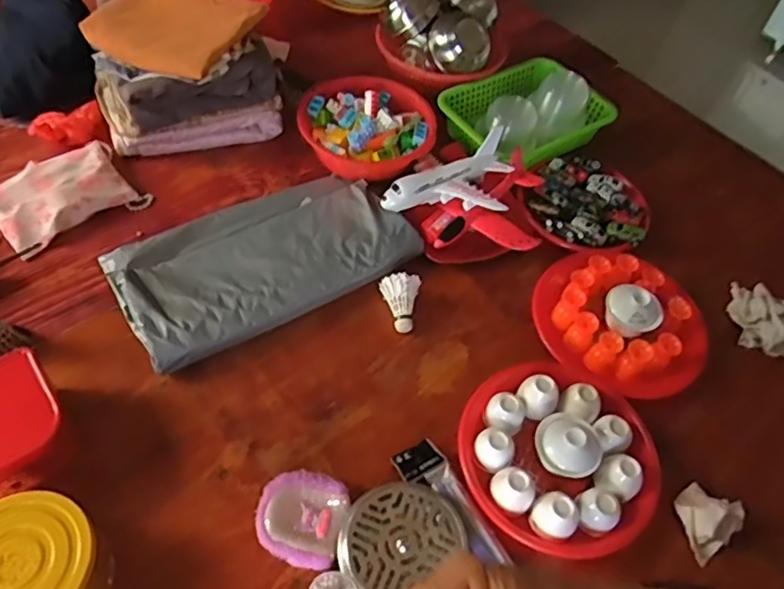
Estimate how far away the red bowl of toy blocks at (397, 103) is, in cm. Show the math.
Endpoints: (297, 128), (437, 128)
Actual size ≈ 24.8 cm
Size in pixels = 437 − 297 = 140 px
Focal length ≈ 610 px
Distance = focal length × actual size ÷ size in pixels = 610 × 24.8 ÷ 140 = 108.1 cm
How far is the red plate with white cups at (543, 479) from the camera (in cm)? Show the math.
Endpoints: (459, 460), (659, 460)
Actual size ≈ 25.8 cm
Size in pixels = 659 − 459 = 200 px
Distance = focal length × actual size ÷ size in pixels = 610 × 25.8 ÷ 200 = 78.7 cm
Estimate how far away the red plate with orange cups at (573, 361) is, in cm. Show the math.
Endpoints: (534, 324), (705, 324)
Actual size ≈ 25.8 cm
Size in pixels = 705 − 534 = 171 px
Distance = focal length × actual size ÷ size in pixels = 610 × 25.8 ÷ 171 = 92.0 cm
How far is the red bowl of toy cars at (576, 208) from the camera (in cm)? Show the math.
Endpoints: (520, 201), (646, 201)
Actual size ≈ 21.7 cm
Size in pixels = 646 − 520 = 126 px
Distance = focal length × actual size ÷ size in pixels = 610 × 21.7 ÷ 126 = 105.1 cm
